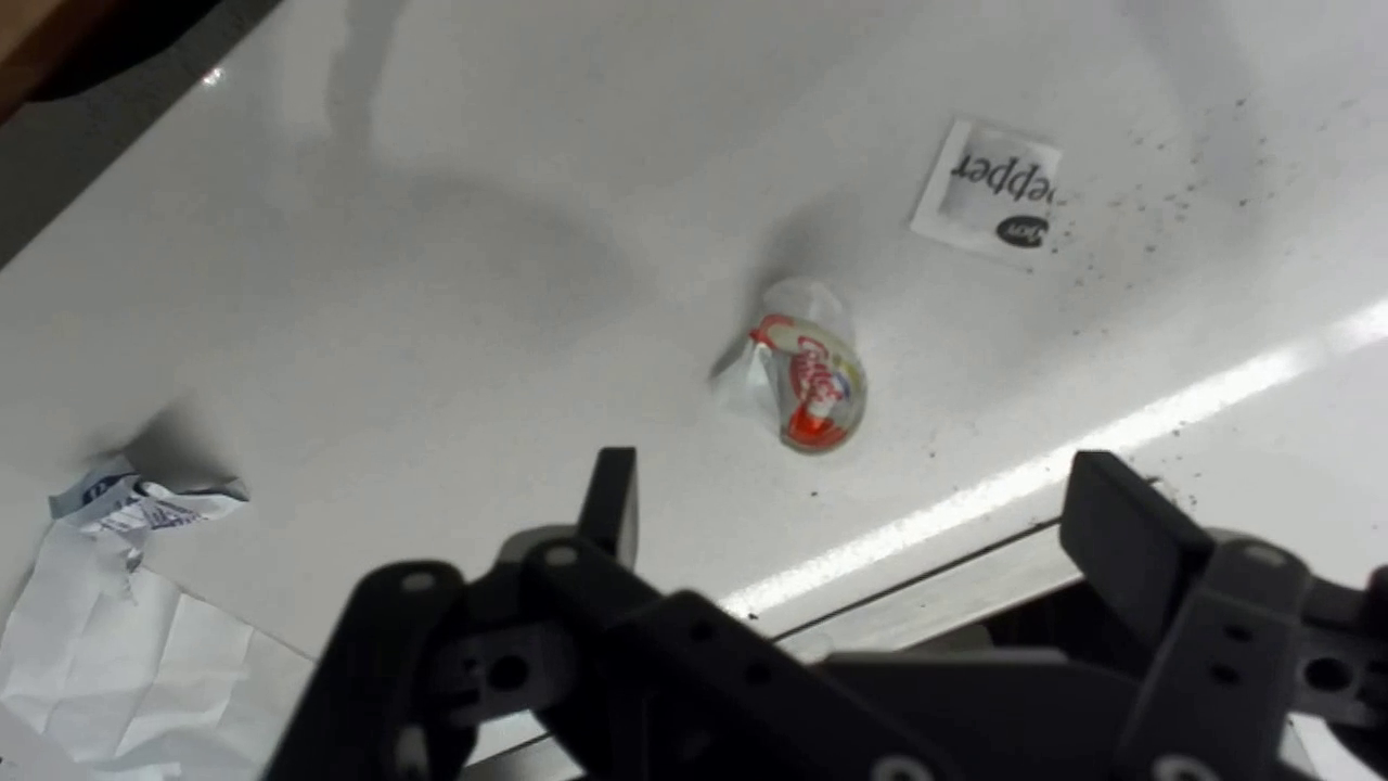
Can you tell whether the pepper packet at (990, 189) is broader than 0.05 meters? Return a boolean.
Answer: false
Where along the depth axis is the pepper packet at (990, 189), counting from the camera, in meters? Digits only.
Answer: 0.175
